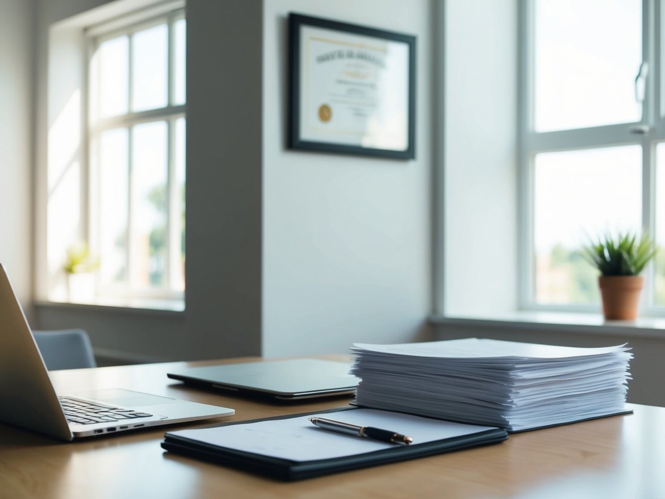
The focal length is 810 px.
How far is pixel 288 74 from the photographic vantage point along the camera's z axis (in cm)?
290

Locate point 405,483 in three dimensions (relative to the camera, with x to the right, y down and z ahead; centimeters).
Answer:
(6, 20, 70)

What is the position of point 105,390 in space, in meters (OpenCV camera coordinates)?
(-0.33, 0.20, 1.18)

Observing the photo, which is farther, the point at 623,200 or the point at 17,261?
the point at 17,261

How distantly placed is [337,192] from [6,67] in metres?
2.23

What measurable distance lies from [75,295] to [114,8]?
149 cm

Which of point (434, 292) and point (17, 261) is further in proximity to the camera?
point (17, 261)

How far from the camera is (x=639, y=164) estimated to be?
10.3 ft

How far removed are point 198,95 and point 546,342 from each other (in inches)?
63.6

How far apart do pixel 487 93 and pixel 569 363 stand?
2.66 m

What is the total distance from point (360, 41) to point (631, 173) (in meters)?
1.18

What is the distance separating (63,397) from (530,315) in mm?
2472

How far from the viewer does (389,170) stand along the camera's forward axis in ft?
10.5

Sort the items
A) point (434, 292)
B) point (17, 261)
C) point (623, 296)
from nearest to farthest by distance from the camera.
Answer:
1. point (623, 296)
2. point (434, 292)
3. point (17, 261)

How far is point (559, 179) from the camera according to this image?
3443 mm

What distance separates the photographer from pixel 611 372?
1042 mm

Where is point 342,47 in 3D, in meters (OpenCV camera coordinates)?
(0.04, -0.76, 3.04)

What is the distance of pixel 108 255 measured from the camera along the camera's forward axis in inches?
175

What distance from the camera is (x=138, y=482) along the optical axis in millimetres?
711

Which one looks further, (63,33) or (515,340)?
(63,33)

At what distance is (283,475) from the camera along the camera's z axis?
701 mm

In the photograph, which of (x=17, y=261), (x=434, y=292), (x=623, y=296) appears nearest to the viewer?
(x=623, y=296)

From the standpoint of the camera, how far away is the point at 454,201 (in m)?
3.34
